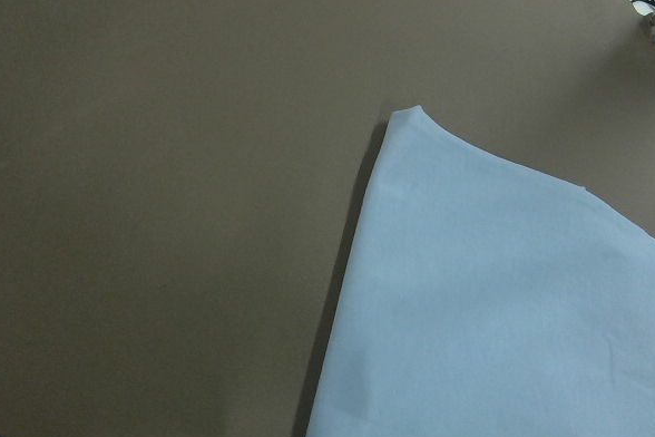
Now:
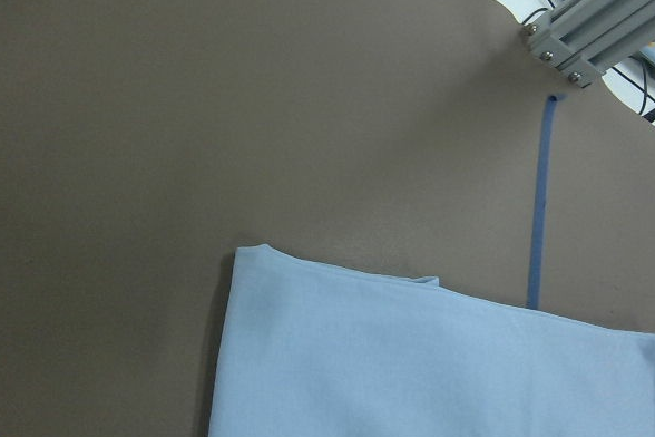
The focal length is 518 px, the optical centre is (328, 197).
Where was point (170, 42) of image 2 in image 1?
[291, 42]
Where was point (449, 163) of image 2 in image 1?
[583, 167]
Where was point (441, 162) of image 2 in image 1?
[575, 166]
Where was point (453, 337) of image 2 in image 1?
[608, 363]
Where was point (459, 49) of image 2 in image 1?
[580, 42]
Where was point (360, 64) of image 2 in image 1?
[482, 60]
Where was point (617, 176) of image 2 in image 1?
out of view
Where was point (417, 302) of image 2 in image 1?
[566, 324]
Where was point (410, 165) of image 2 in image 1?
[543, 170]
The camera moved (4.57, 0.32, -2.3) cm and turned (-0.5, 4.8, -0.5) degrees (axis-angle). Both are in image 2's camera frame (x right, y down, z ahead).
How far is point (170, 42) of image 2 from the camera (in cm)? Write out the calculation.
In image 1: (291, 42)
Lens distortion: small
With the camera's turn undone = (291, 42) rotated by (0.5, -4.8, 0.5) degrees = (248, 35)
Shift in x = 248 − 170 = 78 px
Pixels from centre = 248 − 328 = -80 px
Depth = (focal length × move right − pixels from centre × move ahead) / shift = (518 × 4.57 − (-80) × (-2.3)) / 78 = (2367.26 − 184) / 78 = 2183.26 / 78 = 28.0 cm
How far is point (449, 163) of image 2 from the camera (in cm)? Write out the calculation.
In image 1: (583, 167)
Lens distortion: small
With the camera's turn undone = (583, 167) rotated by (0.5, -4.8, 0.5) degrees = (531, 166)
Shift in x = 531 − 449 = 82 px
Pixels from centre = 531 − 328 = 203 px
Depth = (focal length × move right − pixels from centre × move ahead) / shift = (518 × 4.57 − 203 × (-2.3)) / 82 = (2367.26 − (-466.9)) / 82 = 2834.16 / 82 = 34.6 cm
